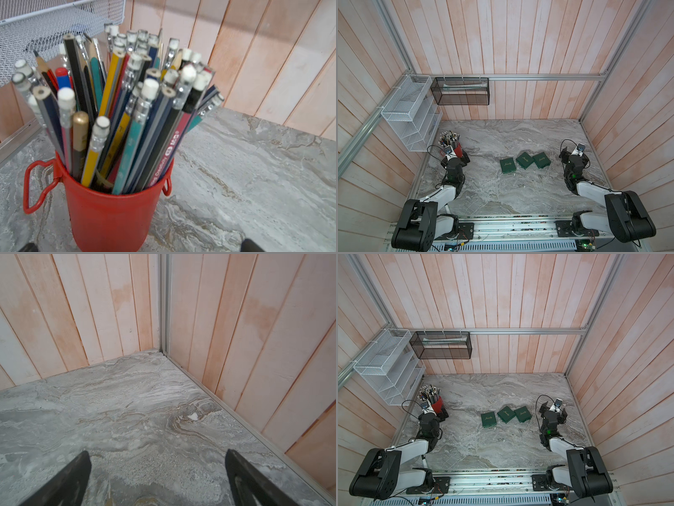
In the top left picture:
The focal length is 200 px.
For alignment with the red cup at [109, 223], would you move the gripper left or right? Left
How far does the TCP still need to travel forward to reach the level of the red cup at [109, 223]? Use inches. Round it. 2in
